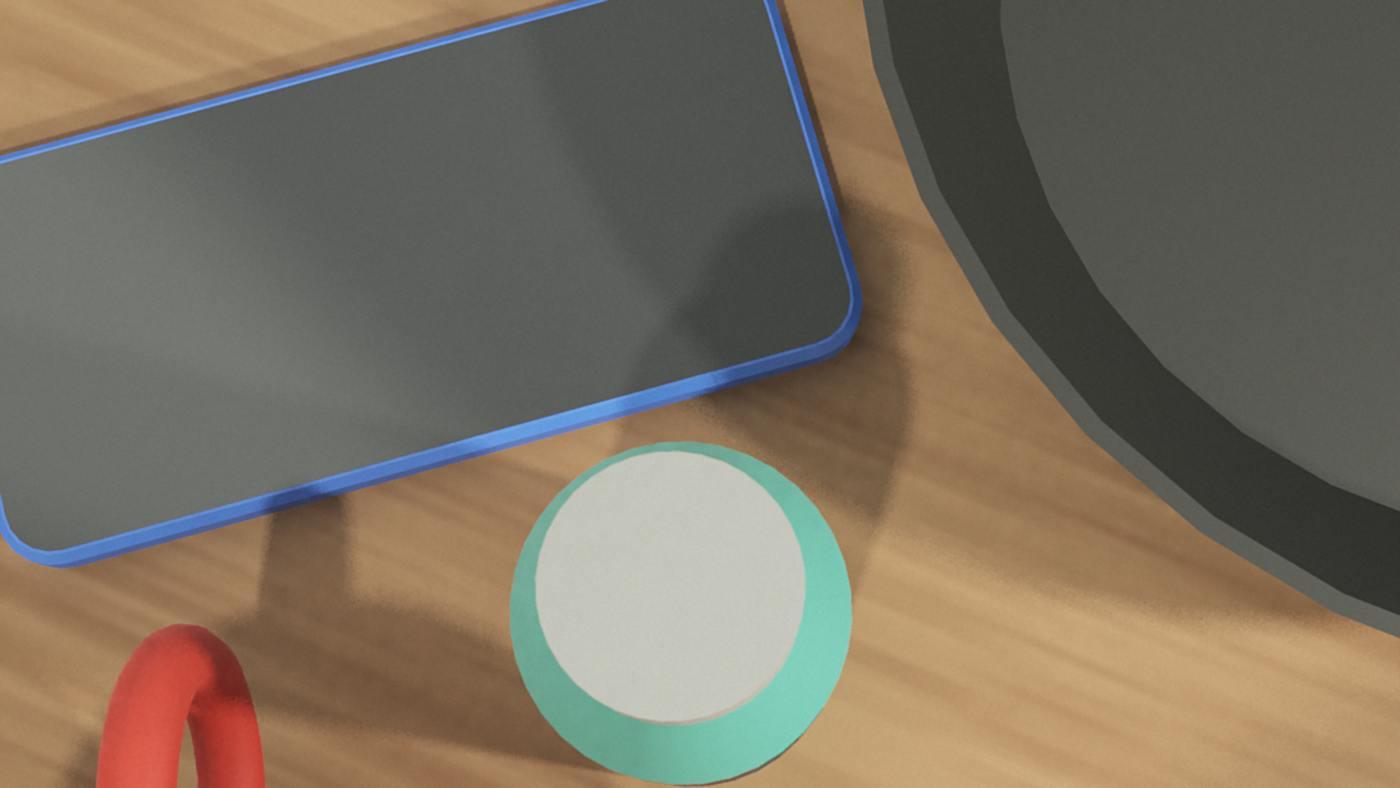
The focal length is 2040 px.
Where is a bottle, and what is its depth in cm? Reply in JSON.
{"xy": [681, 613], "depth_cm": 22.5}
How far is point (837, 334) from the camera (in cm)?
32.9
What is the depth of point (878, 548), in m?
0.330
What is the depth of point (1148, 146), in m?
0.338
